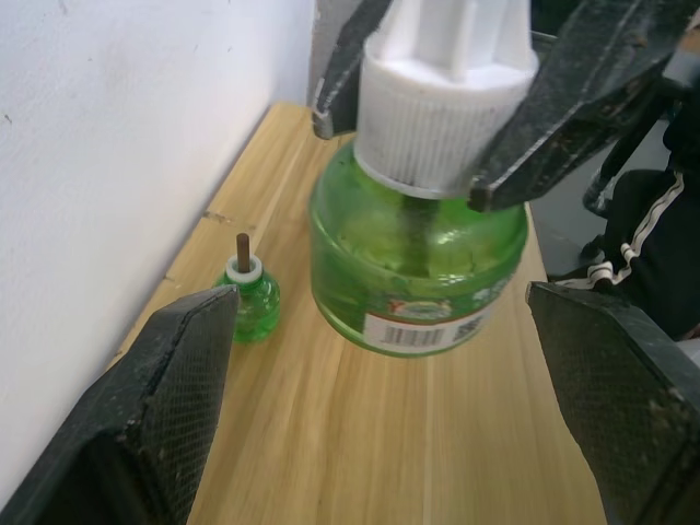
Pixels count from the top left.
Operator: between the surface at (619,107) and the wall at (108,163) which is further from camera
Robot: the wall at (108,163)
